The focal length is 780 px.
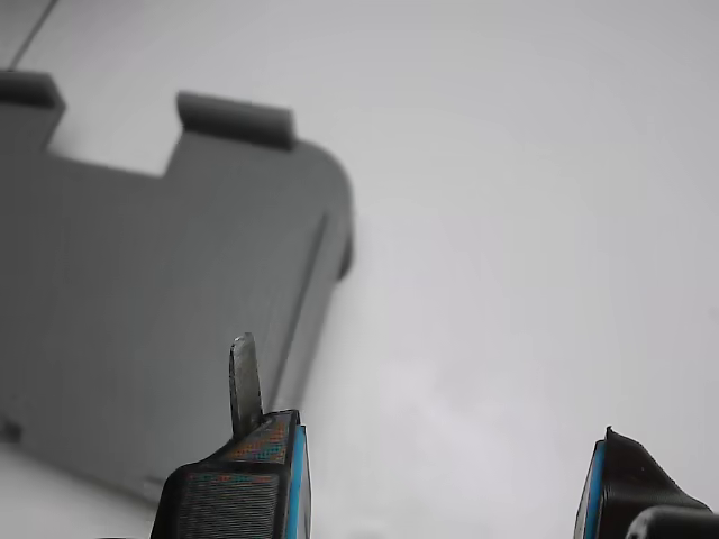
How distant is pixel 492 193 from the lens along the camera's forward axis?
15.45 inches

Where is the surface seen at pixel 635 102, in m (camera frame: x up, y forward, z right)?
(0.109, 0.423, 0.156)

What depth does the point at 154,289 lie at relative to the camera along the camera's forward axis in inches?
12.16

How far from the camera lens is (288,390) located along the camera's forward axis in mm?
277

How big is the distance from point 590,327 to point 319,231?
0.470ft

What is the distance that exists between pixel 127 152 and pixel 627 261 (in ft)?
0.888

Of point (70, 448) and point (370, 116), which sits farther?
point (370, 116)

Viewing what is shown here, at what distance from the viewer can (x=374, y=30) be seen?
1.426 ft

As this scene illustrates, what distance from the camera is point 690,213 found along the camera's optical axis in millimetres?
394

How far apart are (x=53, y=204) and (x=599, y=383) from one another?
0.270m

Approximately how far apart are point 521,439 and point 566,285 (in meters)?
0.082

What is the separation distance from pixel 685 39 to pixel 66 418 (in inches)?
16.88

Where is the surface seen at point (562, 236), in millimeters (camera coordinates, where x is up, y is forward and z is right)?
(26, 384, 96)

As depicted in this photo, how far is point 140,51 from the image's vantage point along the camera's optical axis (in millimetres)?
425

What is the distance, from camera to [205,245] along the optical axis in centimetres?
31.6

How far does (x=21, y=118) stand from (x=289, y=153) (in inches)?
5.71

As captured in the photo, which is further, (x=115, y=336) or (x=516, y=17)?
(x=516, y=17)

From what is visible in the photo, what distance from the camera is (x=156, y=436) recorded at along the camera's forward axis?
283 millimetres

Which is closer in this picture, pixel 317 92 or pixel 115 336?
pixel 115 336

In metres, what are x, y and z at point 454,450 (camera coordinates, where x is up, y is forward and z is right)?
(-0.073, 0.339, 0.037)

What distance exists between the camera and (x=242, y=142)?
33.7 centimetres
